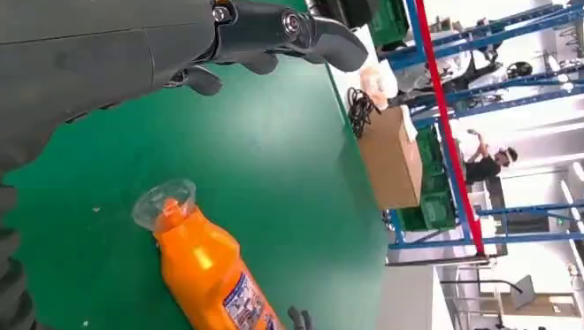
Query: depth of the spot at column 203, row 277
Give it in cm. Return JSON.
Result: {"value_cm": 35.4}
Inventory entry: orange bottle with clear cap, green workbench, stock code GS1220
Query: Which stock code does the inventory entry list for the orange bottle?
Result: The orange bottle is listed under stock code GS1220.
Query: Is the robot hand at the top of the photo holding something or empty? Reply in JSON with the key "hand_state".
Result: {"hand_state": "empty"}
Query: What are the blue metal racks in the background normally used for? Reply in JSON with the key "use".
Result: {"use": "storing items on shelves"}
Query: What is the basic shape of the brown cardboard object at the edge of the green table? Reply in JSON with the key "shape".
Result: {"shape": "box-shaped"}
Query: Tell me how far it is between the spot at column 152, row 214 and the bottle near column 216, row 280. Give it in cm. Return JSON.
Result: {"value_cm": 8.6}
